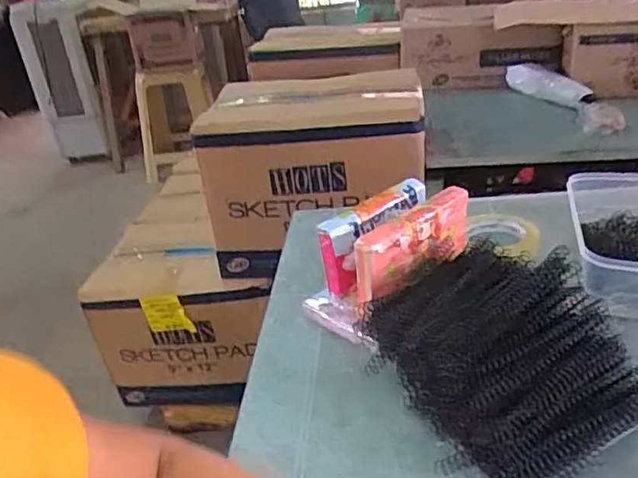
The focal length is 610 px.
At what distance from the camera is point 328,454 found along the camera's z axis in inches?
20.35

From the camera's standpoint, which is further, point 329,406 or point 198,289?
point 198,289

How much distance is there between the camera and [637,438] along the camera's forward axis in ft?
1.576

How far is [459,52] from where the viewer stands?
75.74 inches

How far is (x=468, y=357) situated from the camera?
0.477 metres

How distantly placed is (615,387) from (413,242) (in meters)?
0.229

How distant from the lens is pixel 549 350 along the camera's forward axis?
19.70 inches

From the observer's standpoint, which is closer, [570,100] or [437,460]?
[437,460]

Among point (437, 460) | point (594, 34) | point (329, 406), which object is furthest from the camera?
point (594, 34)

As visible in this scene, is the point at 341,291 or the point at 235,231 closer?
the point at 341,291

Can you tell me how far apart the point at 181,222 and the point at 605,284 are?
1.449 meters

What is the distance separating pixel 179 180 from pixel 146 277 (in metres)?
0.621

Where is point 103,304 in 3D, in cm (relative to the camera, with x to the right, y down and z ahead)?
(-55.8, 17.0, 160.3)

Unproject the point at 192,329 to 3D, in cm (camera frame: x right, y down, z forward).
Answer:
(-32.7, 23.3, 158.9)

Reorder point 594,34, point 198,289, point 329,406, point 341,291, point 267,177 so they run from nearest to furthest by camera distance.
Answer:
point 329,406, point 341,291, point 267,177, point 198,289, point 594,34

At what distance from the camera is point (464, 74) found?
1967 millimetres

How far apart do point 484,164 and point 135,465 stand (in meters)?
1.241

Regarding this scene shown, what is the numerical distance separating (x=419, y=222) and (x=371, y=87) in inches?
38.52

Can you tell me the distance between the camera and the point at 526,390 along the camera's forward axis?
47.5cm

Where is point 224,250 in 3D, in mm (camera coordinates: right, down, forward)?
(-233, 27, 1516)

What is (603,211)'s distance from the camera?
2.609 ft

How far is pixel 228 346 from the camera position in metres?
1.591

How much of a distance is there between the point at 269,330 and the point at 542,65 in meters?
1.486
